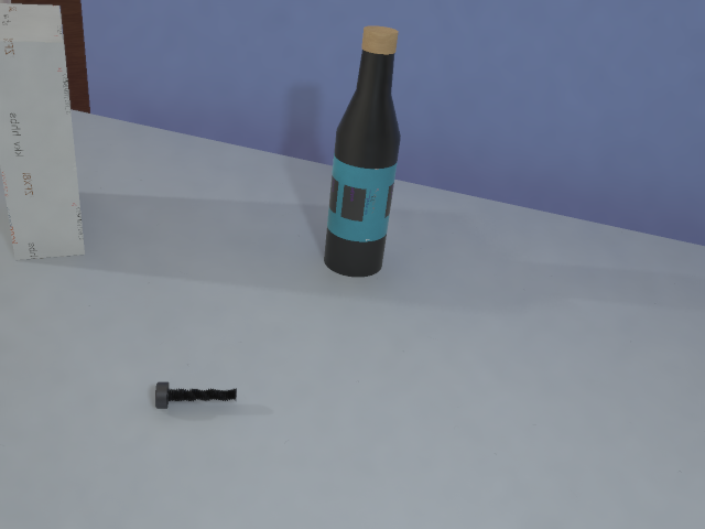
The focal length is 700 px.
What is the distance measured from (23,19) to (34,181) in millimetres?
145

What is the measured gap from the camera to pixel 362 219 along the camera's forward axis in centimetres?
65.6

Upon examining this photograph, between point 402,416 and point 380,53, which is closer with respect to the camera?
point 402,416

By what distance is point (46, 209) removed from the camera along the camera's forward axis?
2.085 ft

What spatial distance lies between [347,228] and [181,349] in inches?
7.75

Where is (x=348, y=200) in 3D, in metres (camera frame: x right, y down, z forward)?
(-0.004, -0.060, 0.649)

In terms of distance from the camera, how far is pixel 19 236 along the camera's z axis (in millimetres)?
639

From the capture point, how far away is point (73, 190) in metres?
0.64

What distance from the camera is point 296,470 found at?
0.46 m

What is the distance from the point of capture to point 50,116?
0.60 metres

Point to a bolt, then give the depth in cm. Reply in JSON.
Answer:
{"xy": [188, 395], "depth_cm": 49.8}

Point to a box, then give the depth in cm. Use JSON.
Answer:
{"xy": [38, 135], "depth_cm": 60.0}

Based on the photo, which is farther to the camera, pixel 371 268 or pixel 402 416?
pixel 371 268

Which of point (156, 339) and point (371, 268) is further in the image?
point (371, 268)

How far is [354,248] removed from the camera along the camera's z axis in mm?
672

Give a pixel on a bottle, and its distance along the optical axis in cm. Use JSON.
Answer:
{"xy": [365, 163], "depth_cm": 62.8}

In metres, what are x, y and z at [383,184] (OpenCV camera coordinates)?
(0.029, -0.074, 0.645)

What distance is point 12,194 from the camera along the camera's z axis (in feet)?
2.03

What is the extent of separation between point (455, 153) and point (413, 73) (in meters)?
0.12

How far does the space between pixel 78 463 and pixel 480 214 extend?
55.3cm
